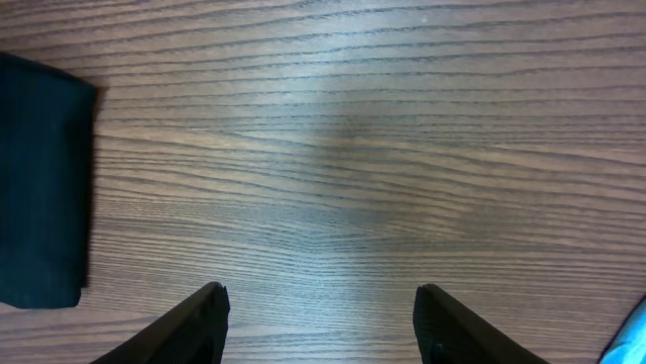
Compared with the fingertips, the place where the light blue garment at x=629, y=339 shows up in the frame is lower.
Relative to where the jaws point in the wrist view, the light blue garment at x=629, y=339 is 14 cm down.
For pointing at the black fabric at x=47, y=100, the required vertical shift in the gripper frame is up.
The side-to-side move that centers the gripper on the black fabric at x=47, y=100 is 19 cm to the left.
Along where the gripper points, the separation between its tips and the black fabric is 15 cm.
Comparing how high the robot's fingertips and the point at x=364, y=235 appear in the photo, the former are lower.
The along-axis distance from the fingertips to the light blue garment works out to 11 cm.
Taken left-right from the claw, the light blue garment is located 24 cm to the right.
